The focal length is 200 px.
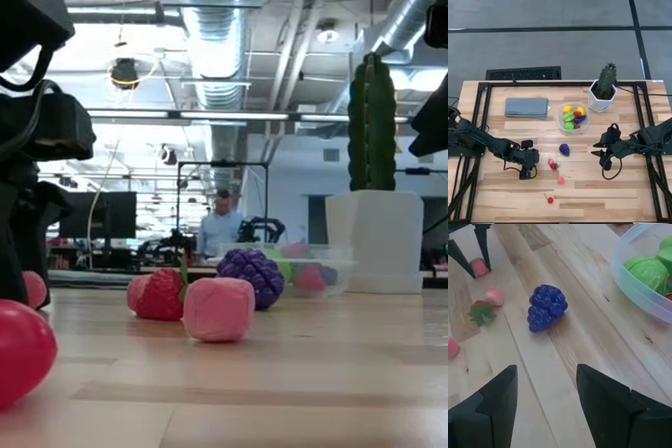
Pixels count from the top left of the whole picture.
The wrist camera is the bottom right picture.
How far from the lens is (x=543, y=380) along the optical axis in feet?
0.802

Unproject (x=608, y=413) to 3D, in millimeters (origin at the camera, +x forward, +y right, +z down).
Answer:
(76, 17, 28)

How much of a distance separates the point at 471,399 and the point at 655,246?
0.347m

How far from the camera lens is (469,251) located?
1.276 ft

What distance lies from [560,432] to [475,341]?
0.170 meters

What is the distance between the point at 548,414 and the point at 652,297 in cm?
16.5

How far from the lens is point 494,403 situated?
0.202ft

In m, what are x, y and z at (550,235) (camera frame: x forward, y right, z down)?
(0.374, -0.019, -0.185)

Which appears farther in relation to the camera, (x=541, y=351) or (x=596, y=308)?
(x=596, y=308)

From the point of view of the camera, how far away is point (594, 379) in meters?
0.087

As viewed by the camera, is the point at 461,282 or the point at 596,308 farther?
the point at 461,282

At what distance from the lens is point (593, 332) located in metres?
0.268

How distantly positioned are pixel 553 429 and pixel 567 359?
0.267ft

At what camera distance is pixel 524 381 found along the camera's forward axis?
0.247m

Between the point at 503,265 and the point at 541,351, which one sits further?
the point at 503,265

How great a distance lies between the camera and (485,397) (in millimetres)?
65

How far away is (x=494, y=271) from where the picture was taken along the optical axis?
35.0cm

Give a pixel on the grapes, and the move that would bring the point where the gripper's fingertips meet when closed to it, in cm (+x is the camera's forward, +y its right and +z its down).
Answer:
(545, 307), offset (13.7, -1.1, -5.4)
